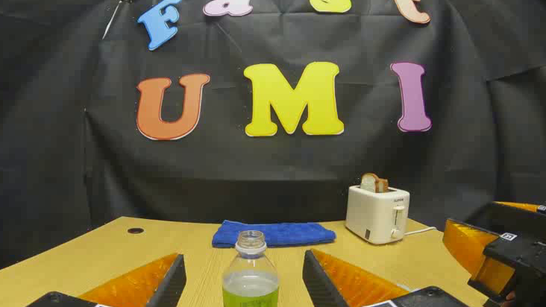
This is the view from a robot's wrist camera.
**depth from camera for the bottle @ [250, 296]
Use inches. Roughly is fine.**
7 in.

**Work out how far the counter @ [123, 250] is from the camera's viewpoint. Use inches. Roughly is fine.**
18 in.

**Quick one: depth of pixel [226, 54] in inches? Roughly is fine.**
32 in.

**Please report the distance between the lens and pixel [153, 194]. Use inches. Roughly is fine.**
30 in.

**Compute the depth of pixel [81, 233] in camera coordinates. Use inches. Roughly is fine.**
26 in.

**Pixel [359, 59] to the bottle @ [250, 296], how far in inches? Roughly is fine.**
35 in.

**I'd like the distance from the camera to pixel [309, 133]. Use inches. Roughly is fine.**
30 in.

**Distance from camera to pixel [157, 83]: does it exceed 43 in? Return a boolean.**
False

